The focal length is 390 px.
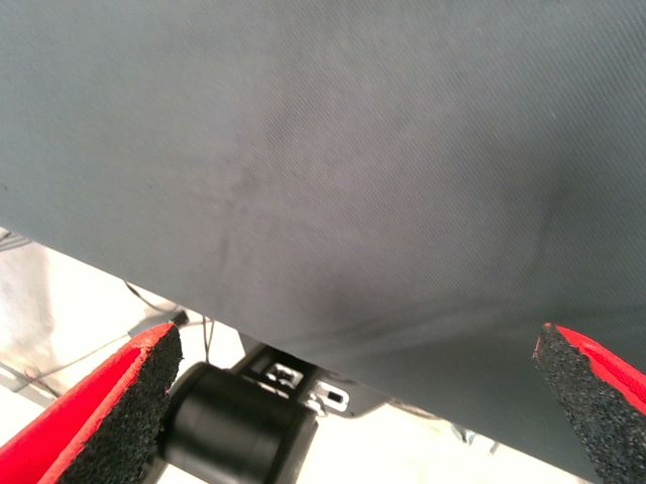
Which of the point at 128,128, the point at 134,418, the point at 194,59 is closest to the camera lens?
the point at 134,418

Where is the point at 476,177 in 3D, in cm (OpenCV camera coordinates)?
(5.3, -2.5, 13.5)

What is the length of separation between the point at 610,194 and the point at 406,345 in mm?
95

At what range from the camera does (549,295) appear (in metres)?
0.14

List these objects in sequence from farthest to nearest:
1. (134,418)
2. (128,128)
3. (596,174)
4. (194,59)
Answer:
(128,128) > (194,59) > (596,174) > (134,418)

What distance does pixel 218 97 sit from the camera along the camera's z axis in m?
0.16

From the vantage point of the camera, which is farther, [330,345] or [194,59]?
[330,345]

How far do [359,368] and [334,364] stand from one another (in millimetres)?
12

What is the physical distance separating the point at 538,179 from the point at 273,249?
0.11 metres

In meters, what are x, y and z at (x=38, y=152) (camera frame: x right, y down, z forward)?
(-0.151, -0.051, 0.203)

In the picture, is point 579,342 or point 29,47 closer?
point 579,342

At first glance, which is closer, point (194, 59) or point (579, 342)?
point (579, 342)

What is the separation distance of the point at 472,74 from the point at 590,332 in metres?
0.10

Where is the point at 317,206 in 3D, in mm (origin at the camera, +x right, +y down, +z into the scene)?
(-3, -18, 161)

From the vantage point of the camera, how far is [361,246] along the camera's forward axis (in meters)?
0.16

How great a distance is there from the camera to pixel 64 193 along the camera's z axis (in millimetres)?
208

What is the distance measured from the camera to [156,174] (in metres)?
0.18

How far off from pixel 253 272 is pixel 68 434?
0.402ft

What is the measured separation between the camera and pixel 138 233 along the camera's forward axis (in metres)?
0.20

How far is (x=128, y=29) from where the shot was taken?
0.16 metres

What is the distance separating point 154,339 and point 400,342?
114 mm

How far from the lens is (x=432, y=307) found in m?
0.16

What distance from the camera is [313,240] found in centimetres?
16.7
